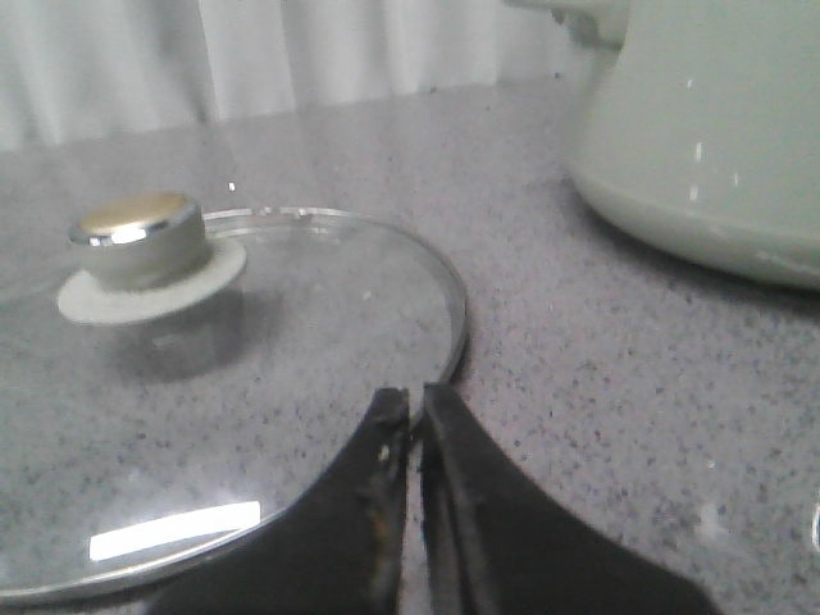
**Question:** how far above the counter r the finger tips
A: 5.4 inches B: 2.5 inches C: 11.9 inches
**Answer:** B

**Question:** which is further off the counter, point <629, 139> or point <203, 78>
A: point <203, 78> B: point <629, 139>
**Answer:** B

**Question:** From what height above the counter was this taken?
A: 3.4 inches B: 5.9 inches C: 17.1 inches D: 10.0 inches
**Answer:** B

